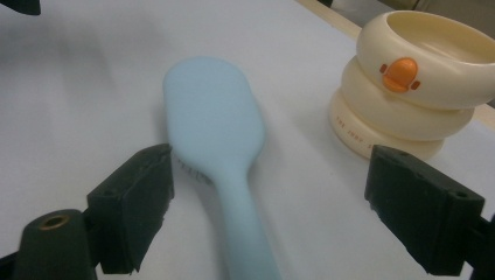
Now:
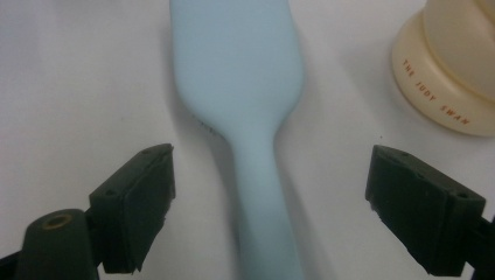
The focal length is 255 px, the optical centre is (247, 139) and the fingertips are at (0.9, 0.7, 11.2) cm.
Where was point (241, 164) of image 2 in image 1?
[223, 195]
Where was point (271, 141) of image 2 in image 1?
[245, 178]
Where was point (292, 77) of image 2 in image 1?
[256, 130]
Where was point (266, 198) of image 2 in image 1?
[246, 222]
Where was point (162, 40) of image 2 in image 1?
[155, 116]
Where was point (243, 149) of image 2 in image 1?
[224, 184]
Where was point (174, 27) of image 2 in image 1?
[167, 99]
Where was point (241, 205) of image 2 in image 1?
[226, 228]
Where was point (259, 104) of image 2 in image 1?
[233, 150]
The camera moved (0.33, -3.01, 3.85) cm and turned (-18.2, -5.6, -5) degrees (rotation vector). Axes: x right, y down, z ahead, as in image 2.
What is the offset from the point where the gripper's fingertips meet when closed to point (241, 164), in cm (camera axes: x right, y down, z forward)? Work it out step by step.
Match in image 1: (223, 195)
Lens distortion: small
With the camera's turn undone = (223, 195) rotated by (18.2, 5.6, 5) degrees = (247, 112)
Parallax in y = 112 - 164 = -52 px
Pixels from centre = 112 - 139 = -27 px
Depth = (focal length · move down - pixels from centre · move ahead) / parallax = (255 · (-3.01) - (-27) · 3.85) / (-52) = (-767.55 - (-103.95)) / (-52) = -663.6 / (-52) = 12.8 cm
Right of the camera = (x - centre x) · depth / focal length = (241 - 247) · 12.8 / 255 = -0.3 cm
Down from the camera = (y - centre y) · depth / focal length = (164 - 139) · 12.8 / 255 = 1.3 cm
Offset = (right, down, depth) - fingertips = (-0.3, 1.3, 12.8) - (0.9, 0.7, 11.2) = (-1.2, 0.6, 1.6) cm
Between the fingers? maybe
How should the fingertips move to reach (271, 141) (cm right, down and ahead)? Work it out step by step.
Match in image 1: (245, 178)
Lens distortion: small
With the camera's turn undone = (245, 178) rotated by (18.2, 5.6, 5) degrees = (270, 97)
Parallax in y = 97 - 141 = -44 px
Pixels from centre = 97 - 139 = -42 px
Depth = (focal length · move down - pixels from centre · move ahead) / parallax = (255 · (-3.01) - (-42) · 3.85) / (-44) = (-767.55 - (-161.7)) / (-44) = -605.85 / (-44) = 13.8 cm
Right of the camera = (x - centre x) · depth / focal length = (271 - 247) · 13.8 / 255 = 1.3 cm
Down from the camera = (y - centre y) · depth / focal length = (141 - 139) · 13.8 / 255 = 0.1 cm
Offset = (right, down, depth) - fingertips = (1.3, 0.1, 13.8) - (0.9, 0.7, 11.2) = (0.4, -0.6, 2.6) cm
Between the fingers? no
